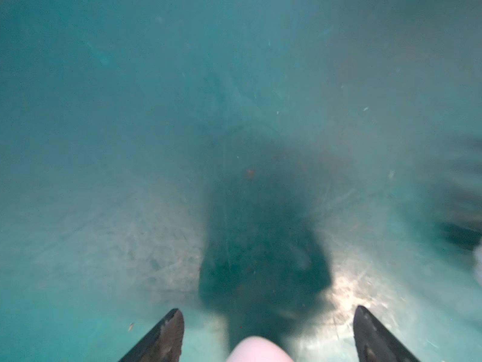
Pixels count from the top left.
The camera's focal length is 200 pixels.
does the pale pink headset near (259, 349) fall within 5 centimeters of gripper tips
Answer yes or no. Yes.
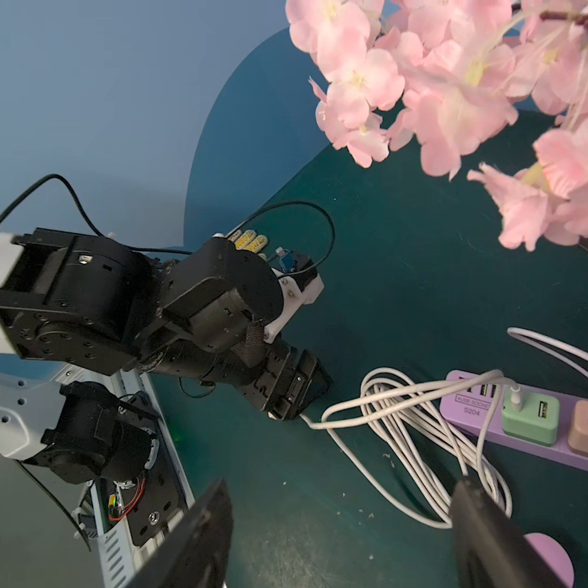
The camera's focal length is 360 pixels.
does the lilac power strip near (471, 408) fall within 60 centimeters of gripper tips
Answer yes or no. Yes.
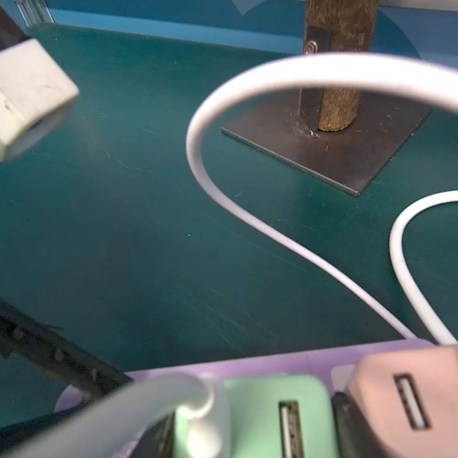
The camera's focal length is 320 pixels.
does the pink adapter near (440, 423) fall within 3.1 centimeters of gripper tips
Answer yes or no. No.
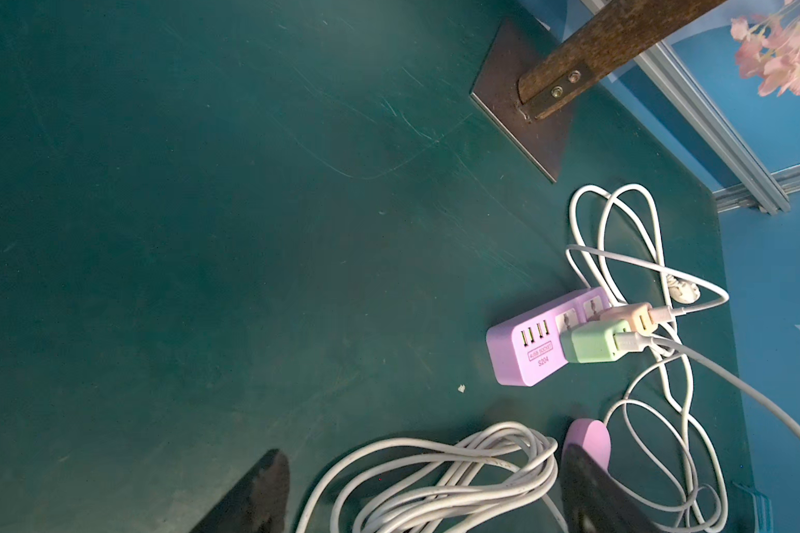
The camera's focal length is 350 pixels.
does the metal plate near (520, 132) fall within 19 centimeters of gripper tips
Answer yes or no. No.
